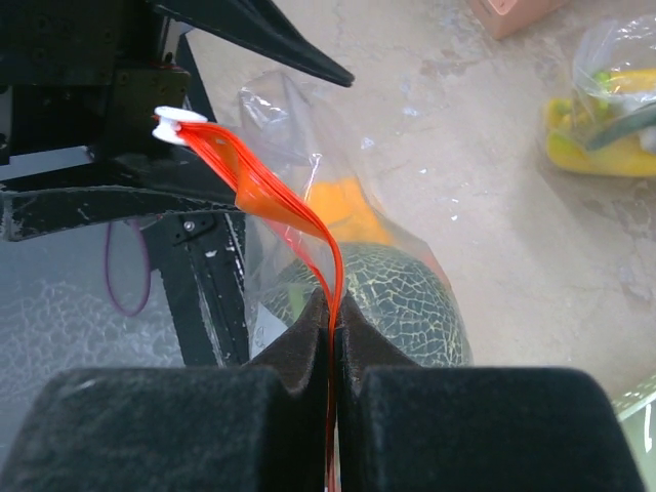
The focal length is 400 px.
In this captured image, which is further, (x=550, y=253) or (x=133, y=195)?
(x=550, y=253)

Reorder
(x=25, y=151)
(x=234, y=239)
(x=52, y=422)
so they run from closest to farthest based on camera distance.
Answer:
(x=52, y=422) → (x=25, y=151) → (x=234, y=239)

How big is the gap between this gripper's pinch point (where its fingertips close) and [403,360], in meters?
0.07

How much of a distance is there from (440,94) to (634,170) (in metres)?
0.24

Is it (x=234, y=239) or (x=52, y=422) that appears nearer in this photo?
(x=52, y=422)

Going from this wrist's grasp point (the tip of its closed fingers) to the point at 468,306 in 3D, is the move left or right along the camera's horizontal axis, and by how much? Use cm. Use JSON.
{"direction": "right", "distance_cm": 15.1}

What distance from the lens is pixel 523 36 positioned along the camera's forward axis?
515 millimetres

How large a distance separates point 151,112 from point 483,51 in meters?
0.48

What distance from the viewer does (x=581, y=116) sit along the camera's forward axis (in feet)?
1.14

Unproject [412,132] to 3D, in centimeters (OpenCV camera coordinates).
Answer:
(10.0, -15.3, 51.8)

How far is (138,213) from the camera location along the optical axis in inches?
6.77

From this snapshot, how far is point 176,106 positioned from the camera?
201 mm

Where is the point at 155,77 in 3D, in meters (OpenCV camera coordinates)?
(-0.081, -0.078, 0.180)

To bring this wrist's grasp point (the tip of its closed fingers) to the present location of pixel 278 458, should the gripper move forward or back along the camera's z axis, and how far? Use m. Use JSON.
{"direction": "back", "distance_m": 0.107}

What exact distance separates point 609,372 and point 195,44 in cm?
72.5

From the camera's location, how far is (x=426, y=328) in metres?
0.18

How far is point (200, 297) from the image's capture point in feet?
1.71

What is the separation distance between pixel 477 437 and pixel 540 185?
49.7cm

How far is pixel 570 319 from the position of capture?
1.383 ft

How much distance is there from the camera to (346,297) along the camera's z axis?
0.13 meters

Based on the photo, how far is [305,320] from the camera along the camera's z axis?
0.11m

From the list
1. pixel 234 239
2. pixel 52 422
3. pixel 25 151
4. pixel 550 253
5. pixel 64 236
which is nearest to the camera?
pixel 52 422

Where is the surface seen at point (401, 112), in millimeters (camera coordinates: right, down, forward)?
(87, -183, 529)

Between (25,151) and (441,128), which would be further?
(441,128)

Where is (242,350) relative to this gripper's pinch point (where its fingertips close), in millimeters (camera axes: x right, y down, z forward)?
(-112, 105, 344)

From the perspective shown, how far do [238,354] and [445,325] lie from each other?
366 mm

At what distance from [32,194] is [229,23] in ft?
0.30
